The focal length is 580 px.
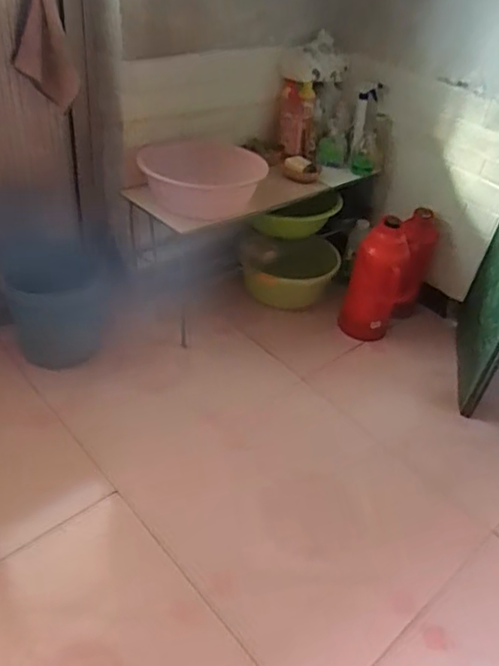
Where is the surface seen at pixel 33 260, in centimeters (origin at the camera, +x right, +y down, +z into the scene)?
(-58.1, -19.6, 153.7)

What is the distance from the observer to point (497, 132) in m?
1.548

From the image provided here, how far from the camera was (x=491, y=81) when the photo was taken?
1.503 m

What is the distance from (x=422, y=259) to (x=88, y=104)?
1.038 m

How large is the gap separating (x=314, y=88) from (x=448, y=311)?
32.54 inches

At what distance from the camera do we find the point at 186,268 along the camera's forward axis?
1.706 m

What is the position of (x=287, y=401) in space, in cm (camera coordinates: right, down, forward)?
(9.9, 17.8, 150.7)

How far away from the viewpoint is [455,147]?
5.453 ft

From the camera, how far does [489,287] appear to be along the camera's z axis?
1.549 meters

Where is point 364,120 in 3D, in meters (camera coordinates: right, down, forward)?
(0.354, -0.658, 1.774)

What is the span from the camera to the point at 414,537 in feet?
4.055

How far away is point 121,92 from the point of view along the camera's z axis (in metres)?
1.448

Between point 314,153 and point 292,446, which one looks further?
point 314,153

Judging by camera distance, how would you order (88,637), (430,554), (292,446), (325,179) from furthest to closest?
(325,179) → (292,446) → (430,554) → (88,637)

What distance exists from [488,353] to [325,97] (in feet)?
3.147

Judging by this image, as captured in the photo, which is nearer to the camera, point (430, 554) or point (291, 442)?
point (430, 554)

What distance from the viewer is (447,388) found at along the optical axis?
163.5 cm

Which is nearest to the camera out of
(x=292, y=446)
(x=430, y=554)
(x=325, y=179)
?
(x=430, y=554)

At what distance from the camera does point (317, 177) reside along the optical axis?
1716 mm

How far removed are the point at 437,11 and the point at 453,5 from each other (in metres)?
0.044

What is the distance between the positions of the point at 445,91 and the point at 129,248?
3.307ft

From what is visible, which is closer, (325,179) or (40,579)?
(40,579)

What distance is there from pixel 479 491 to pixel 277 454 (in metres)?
0.480
